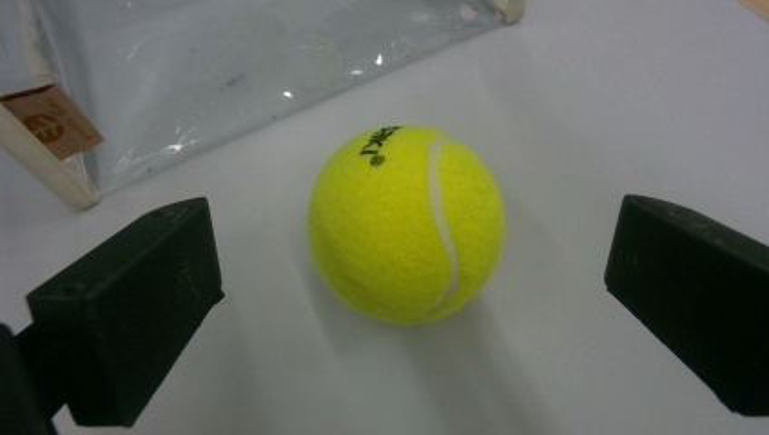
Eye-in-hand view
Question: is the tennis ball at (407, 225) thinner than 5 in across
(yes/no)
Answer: yes

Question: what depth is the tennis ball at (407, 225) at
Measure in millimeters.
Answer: The tennis ball at (407, 225) sits about 107 mm away.

